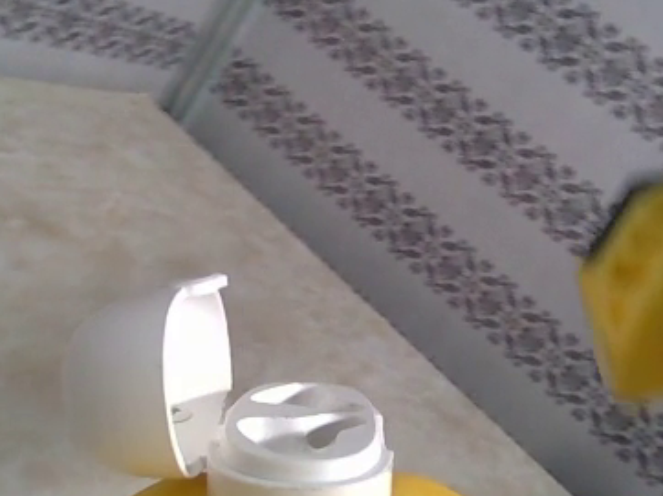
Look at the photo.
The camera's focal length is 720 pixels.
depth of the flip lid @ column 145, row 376 Approximately 2.9 inches.
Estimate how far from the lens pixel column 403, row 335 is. Roughly 33.9 inches.
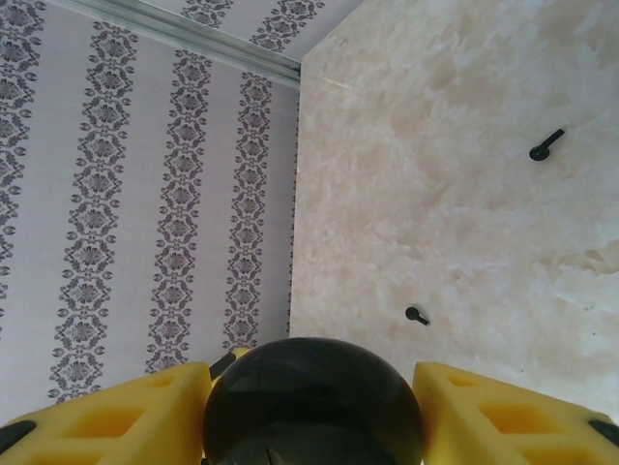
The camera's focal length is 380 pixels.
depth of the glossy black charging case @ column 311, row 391 Approximately 2.9 inches.
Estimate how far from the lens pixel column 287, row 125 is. Roughly 32.8 inches.
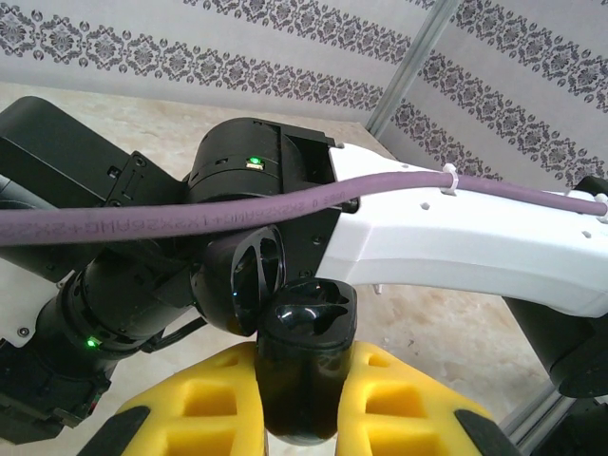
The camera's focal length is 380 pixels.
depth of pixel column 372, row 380 Approximately 2.8 inches.
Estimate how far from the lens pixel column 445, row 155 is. Roughly 36.1 inches.
